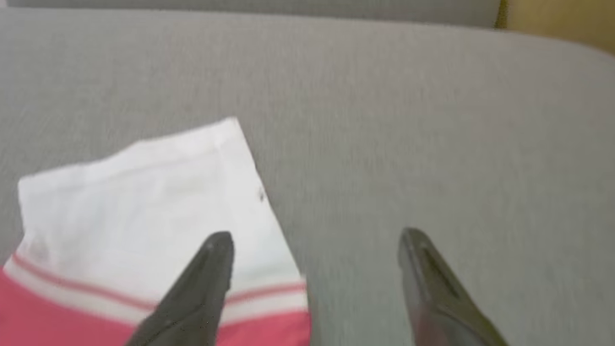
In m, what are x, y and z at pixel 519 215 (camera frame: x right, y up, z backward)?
(0.131, -0.026, -0.255)

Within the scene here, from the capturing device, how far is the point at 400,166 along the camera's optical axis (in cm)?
26.7

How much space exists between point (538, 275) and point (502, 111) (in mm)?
118

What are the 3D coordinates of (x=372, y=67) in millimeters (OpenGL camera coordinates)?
(48, 76, -311)

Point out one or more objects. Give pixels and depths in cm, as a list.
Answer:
- white sleeve (149, 202): 24.9 cm

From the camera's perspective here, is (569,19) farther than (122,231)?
Yes

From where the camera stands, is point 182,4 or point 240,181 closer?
point 240,181

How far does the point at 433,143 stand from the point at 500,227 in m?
0.068

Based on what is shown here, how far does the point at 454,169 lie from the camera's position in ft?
0.879

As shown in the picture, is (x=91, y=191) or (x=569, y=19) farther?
(x=569, y=19)

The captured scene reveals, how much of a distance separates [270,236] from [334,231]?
0.123ft

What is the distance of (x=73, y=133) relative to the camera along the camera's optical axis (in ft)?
0.895

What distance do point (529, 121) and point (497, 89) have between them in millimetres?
32

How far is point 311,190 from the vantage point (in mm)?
256

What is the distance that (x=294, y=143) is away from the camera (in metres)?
0.273

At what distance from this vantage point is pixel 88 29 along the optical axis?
1.071 feet

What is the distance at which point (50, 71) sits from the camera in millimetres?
302

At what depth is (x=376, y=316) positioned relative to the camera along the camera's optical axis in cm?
22.2
